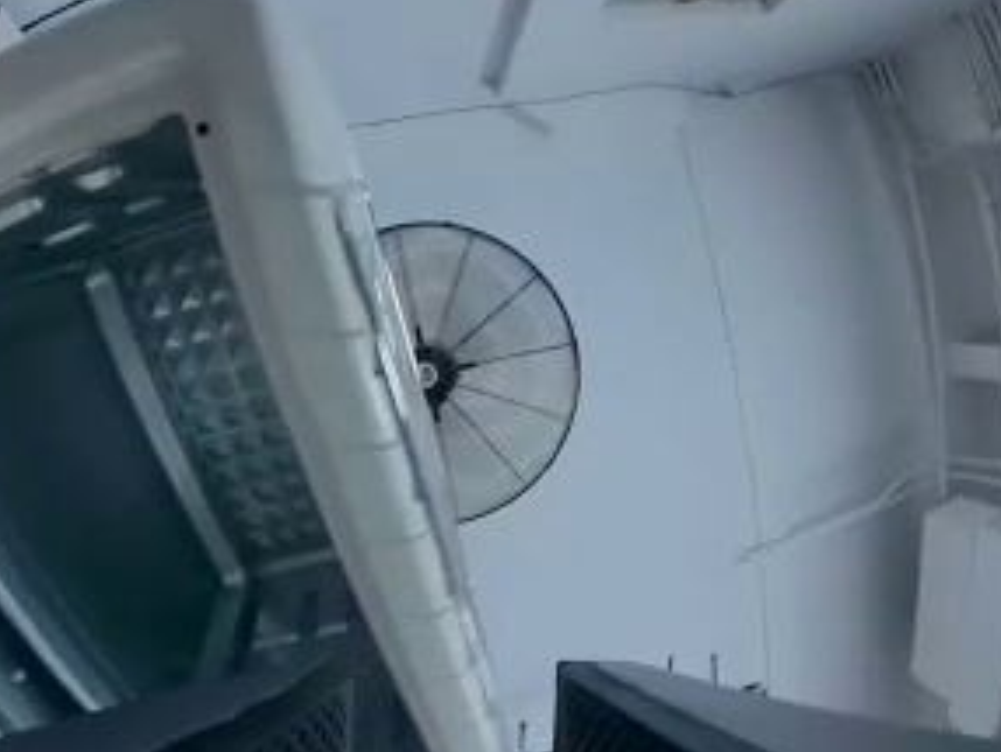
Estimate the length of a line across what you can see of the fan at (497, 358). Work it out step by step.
Actual size ≈ 70.0 cm
Edge pixels: (459, 225), (533, 484)
Size in pixels = sqrt((533 - 459)^2 + (484 - 225)^2) = 269 px
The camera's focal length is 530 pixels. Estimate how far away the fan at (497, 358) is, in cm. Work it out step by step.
Distance = focal length * actual size / size in pixels = 530 * 70.0 / 269 = 137.9 cm
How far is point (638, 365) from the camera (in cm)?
176.4
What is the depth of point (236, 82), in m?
0.101
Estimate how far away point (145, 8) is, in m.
0.090
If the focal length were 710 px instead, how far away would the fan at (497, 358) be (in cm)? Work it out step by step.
Distance = focal length * actual size / size in pixels = 710 * 70.0 / 269 = 184.8 cm
